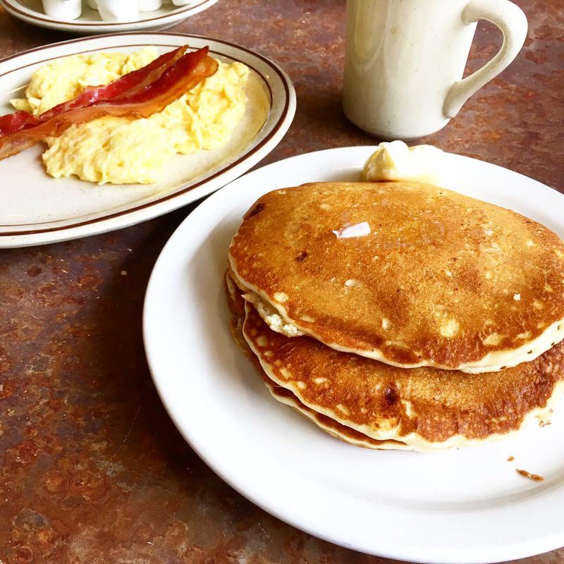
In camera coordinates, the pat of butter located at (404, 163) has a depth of 0.467 metres.
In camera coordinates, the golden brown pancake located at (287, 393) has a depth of 0.388 metres.
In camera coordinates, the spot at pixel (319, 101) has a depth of 0.607 metres.
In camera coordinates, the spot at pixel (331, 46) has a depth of 0.674 metres.
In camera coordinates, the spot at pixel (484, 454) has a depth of 0.378 metres.
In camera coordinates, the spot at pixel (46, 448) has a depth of 0.392 metres.
